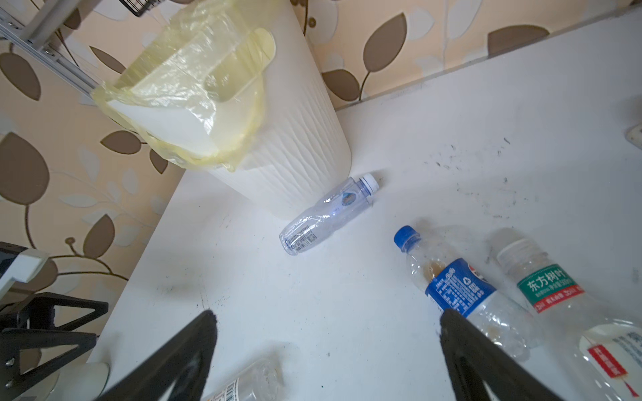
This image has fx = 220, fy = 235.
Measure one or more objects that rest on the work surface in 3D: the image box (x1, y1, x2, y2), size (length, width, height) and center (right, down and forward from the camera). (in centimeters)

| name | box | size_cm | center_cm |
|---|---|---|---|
| clear plastic bottle | [280, 173, 379, 255] | [17.7, 3.8, 5.6] | [2.0, 2.8, 37.7] |

